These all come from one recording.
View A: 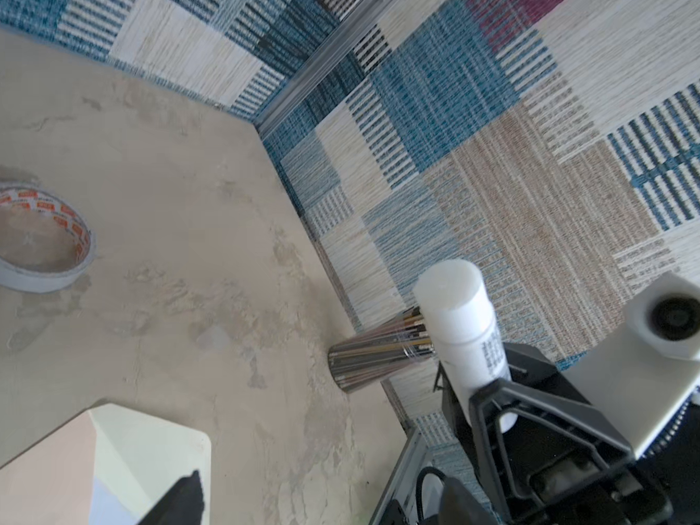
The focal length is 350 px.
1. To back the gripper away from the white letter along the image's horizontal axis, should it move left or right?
right
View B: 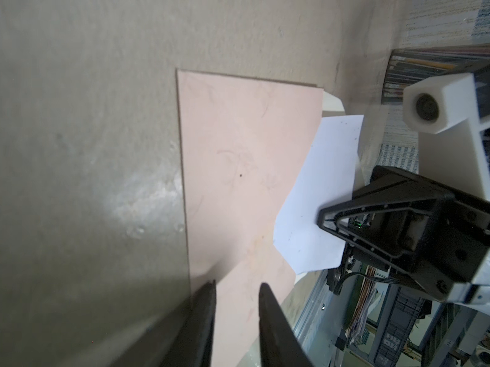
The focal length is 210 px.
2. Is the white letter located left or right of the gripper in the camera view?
right
